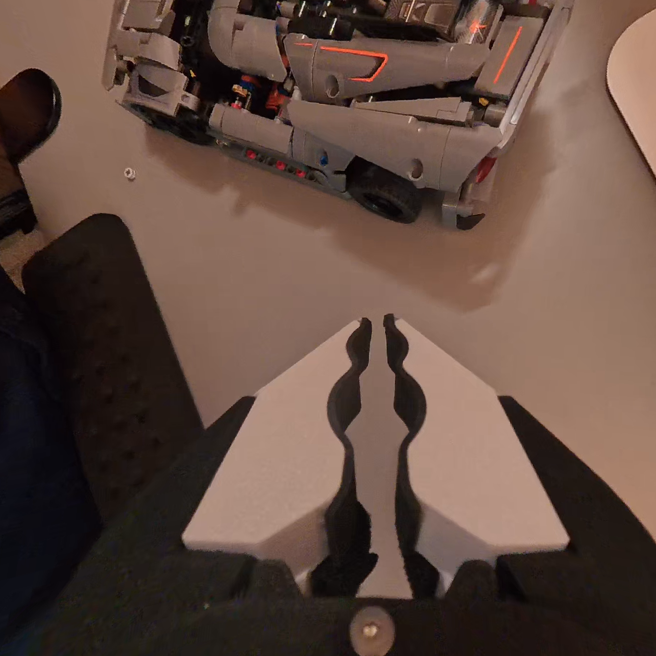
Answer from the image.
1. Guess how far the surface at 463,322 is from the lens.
0.234m
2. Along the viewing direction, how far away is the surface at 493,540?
0.058m
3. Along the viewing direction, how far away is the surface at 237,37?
0.224m
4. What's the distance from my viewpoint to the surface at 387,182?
0.216m
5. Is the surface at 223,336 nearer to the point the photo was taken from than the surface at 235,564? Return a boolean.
false
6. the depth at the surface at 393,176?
0.216m
